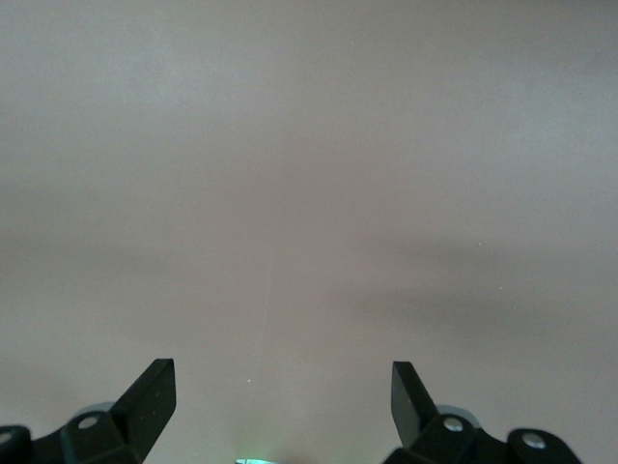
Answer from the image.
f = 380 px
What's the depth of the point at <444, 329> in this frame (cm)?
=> 59.0 cm.
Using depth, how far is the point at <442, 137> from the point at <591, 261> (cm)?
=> 29.8 cm.
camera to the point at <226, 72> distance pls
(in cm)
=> 50.7 cm.
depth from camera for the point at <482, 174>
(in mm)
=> 530 mm.
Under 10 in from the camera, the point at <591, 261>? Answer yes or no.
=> No.
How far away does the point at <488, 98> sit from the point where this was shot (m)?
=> 0.505 m.
